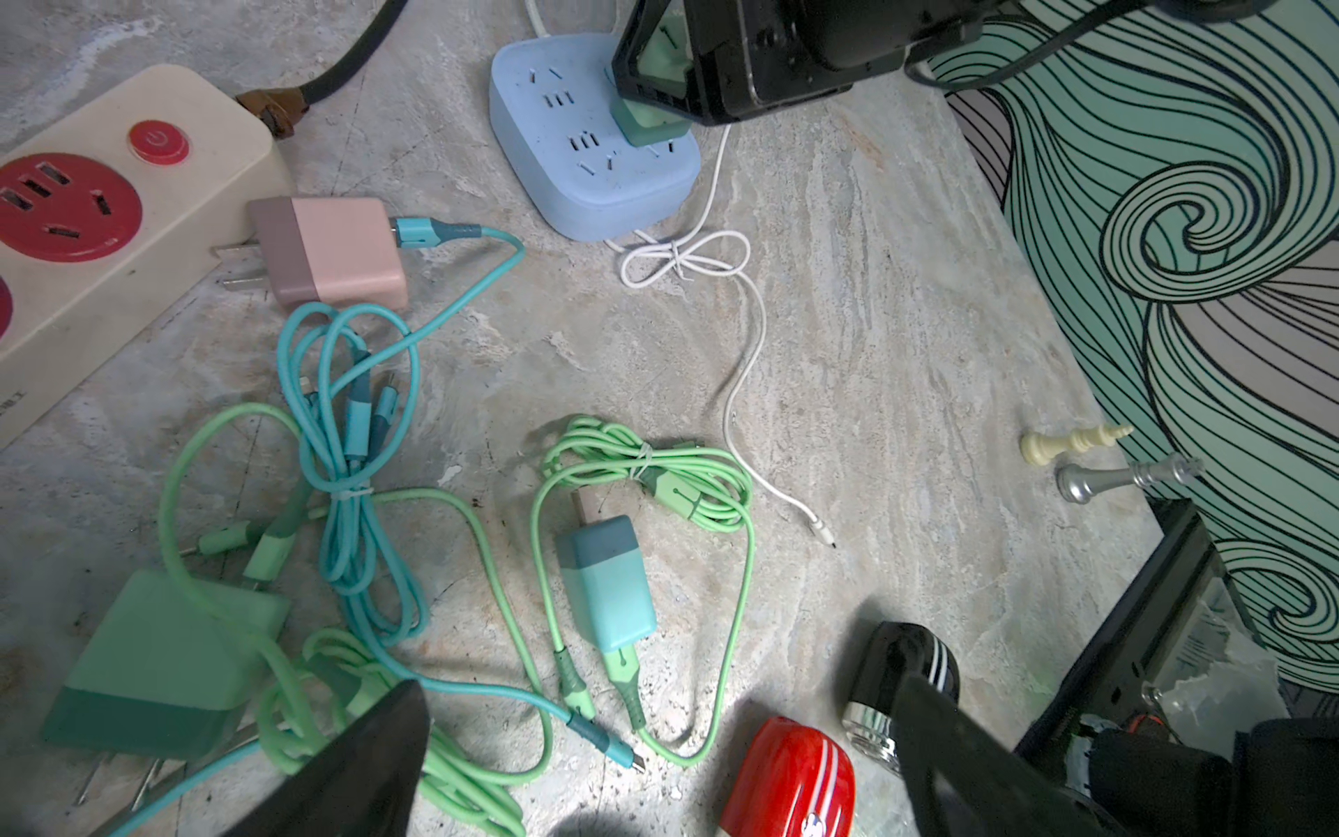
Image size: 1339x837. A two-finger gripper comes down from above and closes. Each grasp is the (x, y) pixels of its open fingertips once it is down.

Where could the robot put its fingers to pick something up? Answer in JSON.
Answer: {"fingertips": [[552, 512], [638, 647]]}

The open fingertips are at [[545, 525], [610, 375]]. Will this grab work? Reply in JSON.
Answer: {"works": false, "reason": "off_balance"}

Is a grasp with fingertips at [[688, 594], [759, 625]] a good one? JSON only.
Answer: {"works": true}

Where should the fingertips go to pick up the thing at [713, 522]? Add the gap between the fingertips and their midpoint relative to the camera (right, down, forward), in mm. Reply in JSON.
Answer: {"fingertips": [[705, 586], [749, 598]], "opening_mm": 26, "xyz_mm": [34, 79, 239]}

